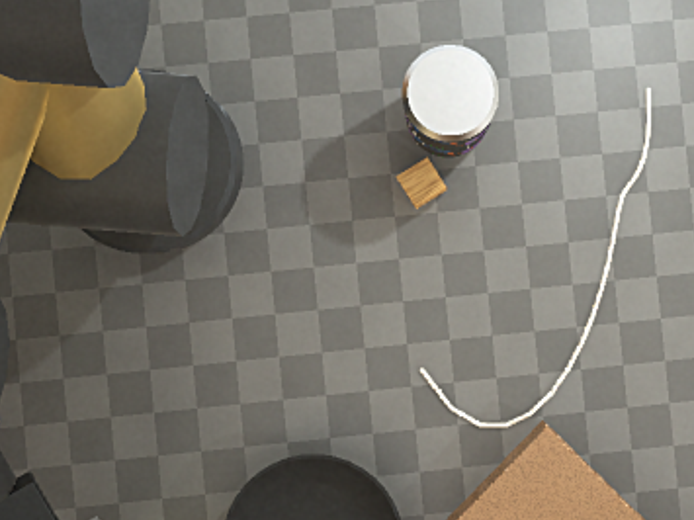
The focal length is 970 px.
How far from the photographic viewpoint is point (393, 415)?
77.9 centimetres

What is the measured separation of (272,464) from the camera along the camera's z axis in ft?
2.496

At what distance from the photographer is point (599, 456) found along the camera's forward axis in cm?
76.5

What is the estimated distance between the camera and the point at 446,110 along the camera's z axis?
65.1cm

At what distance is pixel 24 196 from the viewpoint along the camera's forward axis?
0.632 m

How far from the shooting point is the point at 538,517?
0.740 m

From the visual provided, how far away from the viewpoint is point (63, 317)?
801 mm

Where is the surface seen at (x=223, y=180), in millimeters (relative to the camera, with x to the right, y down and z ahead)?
(-92, -60, 753)

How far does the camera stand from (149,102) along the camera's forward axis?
618mm

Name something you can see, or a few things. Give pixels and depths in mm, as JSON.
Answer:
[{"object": "cube", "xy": [421, 182], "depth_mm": 746}]

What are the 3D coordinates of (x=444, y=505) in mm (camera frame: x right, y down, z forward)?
(78, 195, 777)
